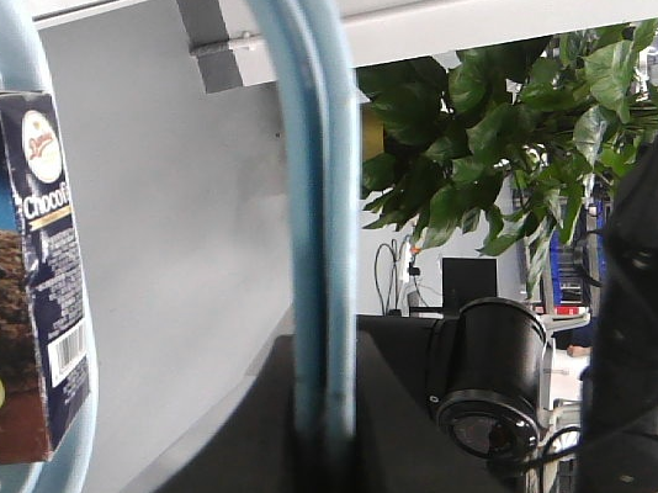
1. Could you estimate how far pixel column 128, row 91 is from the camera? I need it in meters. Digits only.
1.33
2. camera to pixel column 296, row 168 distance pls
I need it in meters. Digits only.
0.09
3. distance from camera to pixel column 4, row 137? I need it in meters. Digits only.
0.19
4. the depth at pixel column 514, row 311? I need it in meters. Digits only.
0.47
